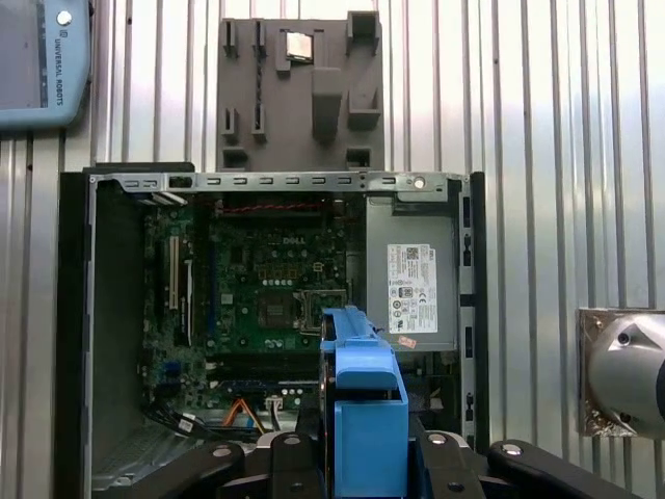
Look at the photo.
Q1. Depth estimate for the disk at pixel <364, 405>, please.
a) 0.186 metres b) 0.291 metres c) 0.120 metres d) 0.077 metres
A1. c) 0.120 metres

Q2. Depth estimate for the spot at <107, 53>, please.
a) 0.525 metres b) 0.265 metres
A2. a) 0.525 metres

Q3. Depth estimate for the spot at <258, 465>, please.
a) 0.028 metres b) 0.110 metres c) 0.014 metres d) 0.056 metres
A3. b) 0.110 metres

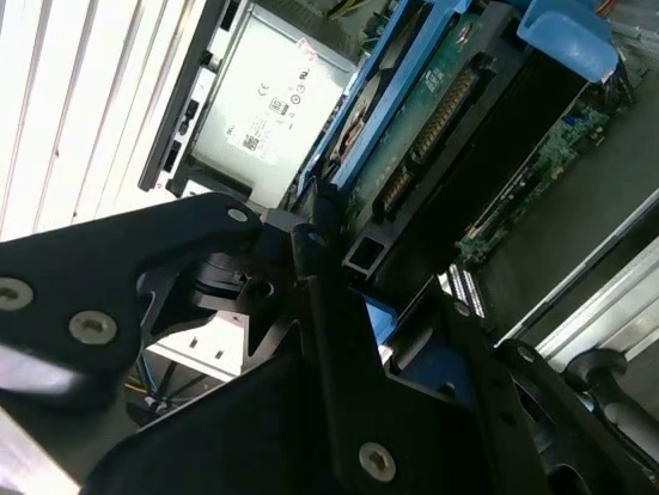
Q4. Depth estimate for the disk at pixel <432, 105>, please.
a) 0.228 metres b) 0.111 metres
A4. b) 0.111 metres

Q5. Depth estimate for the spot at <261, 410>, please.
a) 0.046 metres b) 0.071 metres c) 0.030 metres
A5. b) 0.071 metres

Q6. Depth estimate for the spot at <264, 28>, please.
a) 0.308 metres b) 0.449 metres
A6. a) 0.308 metres

